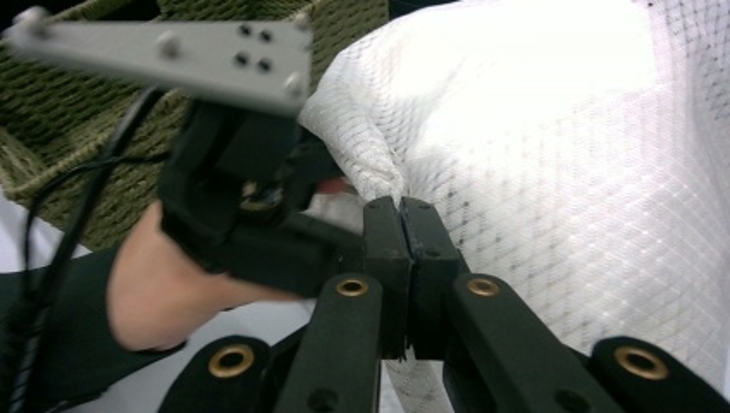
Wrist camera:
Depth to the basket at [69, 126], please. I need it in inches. About 18.1 in.
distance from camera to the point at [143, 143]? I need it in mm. About 284 mm.
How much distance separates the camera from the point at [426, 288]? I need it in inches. About 3.1 in.
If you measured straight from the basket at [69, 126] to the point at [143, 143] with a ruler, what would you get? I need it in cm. About 26.9 cm.
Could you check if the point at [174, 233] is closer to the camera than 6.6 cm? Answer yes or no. No.
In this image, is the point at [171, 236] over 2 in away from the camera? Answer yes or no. Yes.
